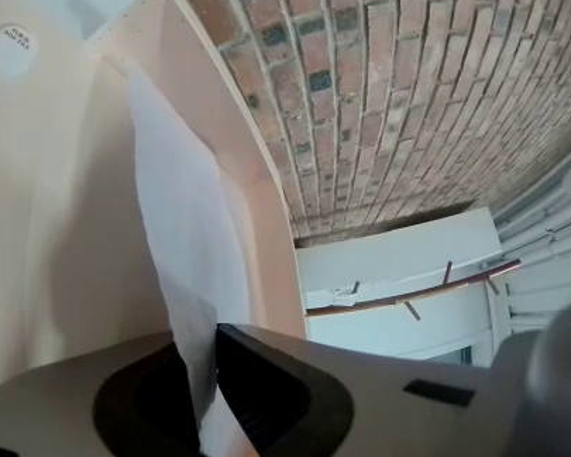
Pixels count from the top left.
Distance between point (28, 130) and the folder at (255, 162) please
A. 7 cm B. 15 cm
B
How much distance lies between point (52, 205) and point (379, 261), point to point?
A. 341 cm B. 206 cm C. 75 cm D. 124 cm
D
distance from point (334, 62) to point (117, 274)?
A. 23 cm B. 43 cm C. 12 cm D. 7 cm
B
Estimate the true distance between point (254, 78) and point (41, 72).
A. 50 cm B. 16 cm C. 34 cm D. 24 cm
C
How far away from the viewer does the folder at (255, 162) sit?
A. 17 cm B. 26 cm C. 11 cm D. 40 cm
A
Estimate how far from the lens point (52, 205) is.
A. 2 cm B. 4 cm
B
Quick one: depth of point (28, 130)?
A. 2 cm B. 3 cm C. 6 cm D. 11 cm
B
